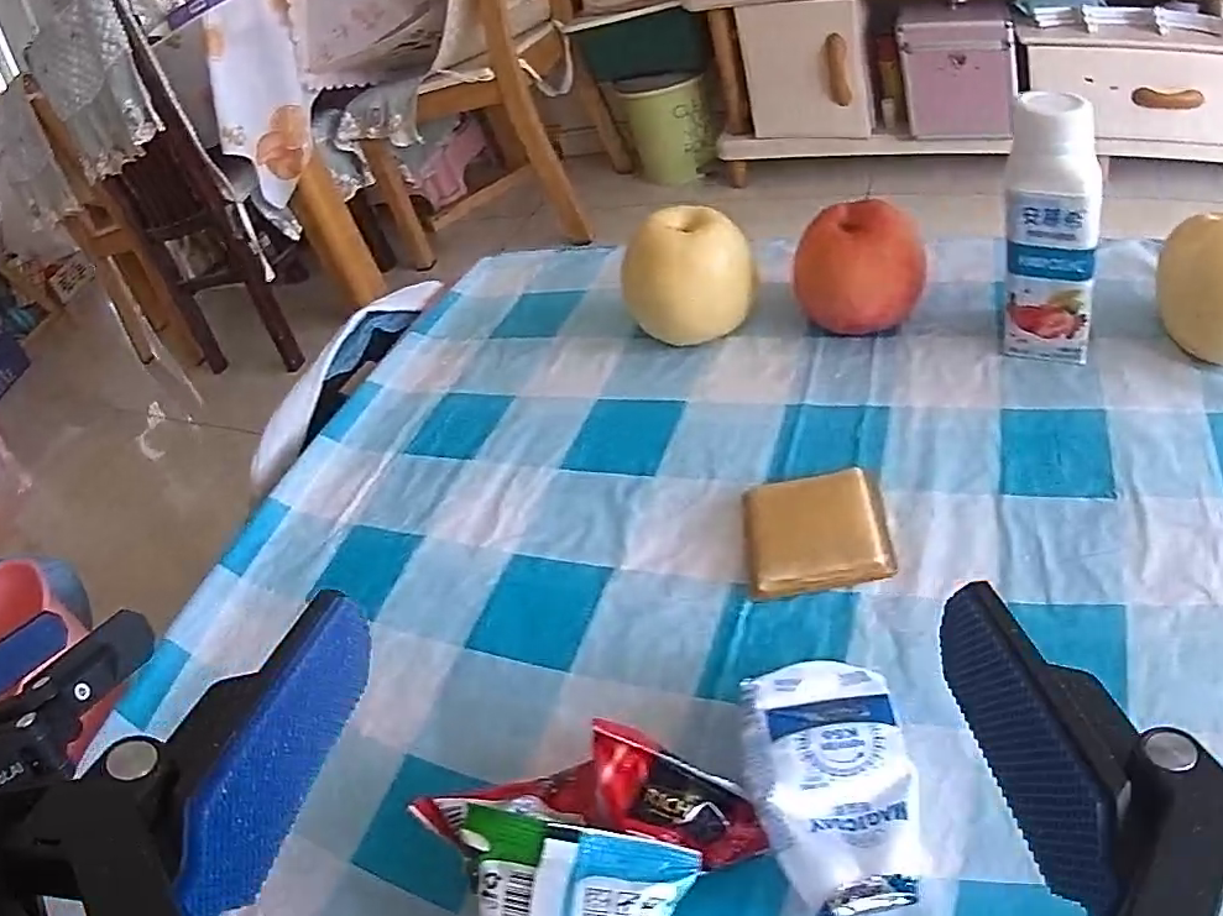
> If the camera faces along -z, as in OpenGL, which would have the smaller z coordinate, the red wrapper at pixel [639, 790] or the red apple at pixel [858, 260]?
the red apple
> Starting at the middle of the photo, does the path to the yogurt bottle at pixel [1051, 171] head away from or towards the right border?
towards
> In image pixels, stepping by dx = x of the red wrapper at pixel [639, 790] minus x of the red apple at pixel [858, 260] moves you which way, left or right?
left
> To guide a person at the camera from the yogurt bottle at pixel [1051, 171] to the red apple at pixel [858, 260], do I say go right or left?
left
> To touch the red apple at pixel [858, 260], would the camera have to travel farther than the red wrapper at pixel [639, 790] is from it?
yes
